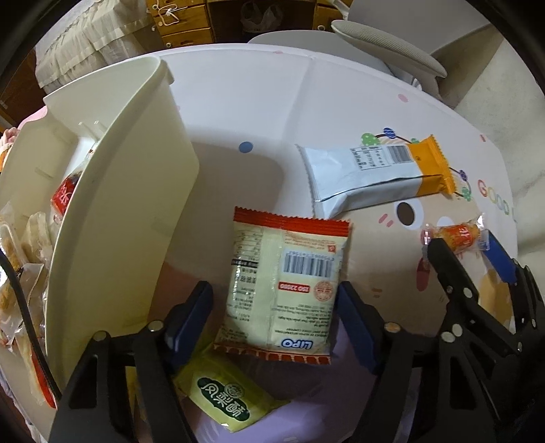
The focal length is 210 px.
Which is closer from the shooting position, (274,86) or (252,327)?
(252,327)

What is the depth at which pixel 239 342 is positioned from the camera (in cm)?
10.4

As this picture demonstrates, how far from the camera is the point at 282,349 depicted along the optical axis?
0.342 feet

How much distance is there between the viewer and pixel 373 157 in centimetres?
12.0

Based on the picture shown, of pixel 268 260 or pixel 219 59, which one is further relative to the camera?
pixel 219 59

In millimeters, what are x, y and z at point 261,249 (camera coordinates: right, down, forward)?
(-5, 10, 113)

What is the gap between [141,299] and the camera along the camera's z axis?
104 millimetres

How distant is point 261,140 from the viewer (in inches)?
5.73

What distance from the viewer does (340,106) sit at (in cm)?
15.3

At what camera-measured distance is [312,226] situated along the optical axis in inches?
4.65

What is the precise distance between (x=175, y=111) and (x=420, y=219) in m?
0.17

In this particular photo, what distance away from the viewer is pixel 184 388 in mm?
94

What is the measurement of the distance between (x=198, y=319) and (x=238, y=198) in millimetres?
80

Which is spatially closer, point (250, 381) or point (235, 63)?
point (250, 381)

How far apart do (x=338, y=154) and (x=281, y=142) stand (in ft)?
0.15

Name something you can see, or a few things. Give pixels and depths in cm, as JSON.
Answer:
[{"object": "white bin", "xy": [112, 218], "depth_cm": 6.6}, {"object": "cream packet", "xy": [282, 286], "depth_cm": 10.9}]

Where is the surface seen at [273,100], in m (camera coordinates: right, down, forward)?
(0.001, -0.112, 0.155)

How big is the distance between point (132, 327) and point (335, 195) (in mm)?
147
